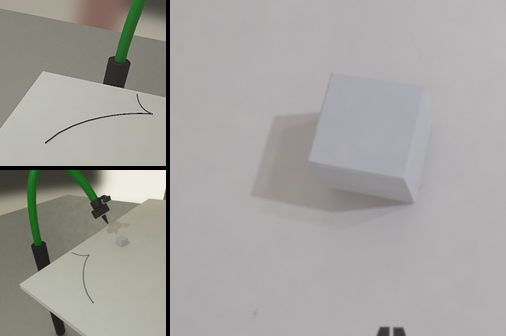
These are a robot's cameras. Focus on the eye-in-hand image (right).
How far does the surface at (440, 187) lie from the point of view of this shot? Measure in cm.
24.9
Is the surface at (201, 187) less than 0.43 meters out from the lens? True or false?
True
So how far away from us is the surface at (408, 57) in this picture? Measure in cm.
27.5
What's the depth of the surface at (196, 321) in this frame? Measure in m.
0.261
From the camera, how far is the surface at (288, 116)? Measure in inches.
11.1
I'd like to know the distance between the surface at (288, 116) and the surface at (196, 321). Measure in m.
0.122
